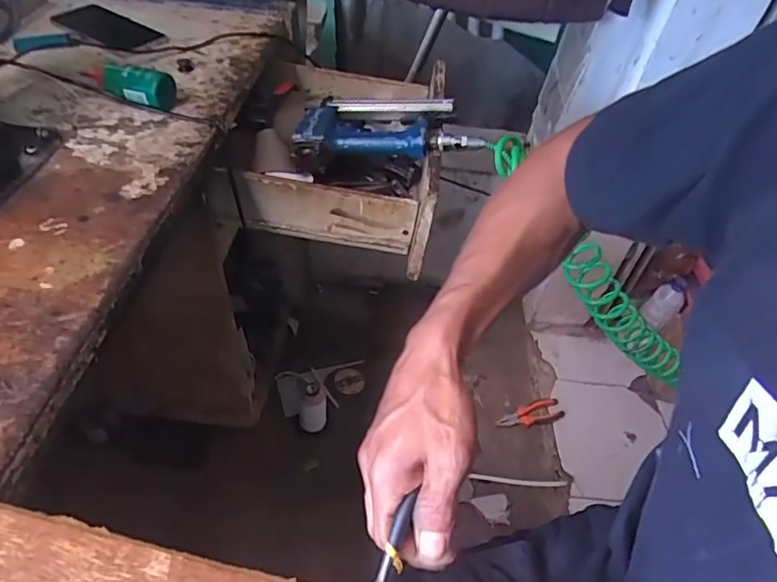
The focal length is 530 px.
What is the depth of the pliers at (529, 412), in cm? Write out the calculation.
Edges: (495, 423), (558, 403)
Real span across the line of sight ≈ 15.3 cm
Apparent span = sqrt((558 - 495)^2 + (423 - 403)^2) = 66 px
Depth = focal length * real span / apparent span = 530 * 15.3 / 66 = 122.9 cm
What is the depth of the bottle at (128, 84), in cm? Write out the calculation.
Edges: (80, 73), (176, 97)
Real span across the line of sight ≈ 11.6 cm
Apparent span = sqrt((176 - 80)^2 + (97 - 73)^2) = 99 px
Depth = focal length * real span / apparent span = 530 * 11.6 / 99 = 62.1 cm
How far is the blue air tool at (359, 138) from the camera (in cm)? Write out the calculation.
Edges: (291, 140), (487, 141)
Real span across the line of sight ≈ 26.2 cm
Apparent span = sqrt((487 - 291)^2 + (141 - 140)^2) = 196 px
Depth = focal length * real span / apparent span = 530 * 26.2 / 196 = 70.8 cm
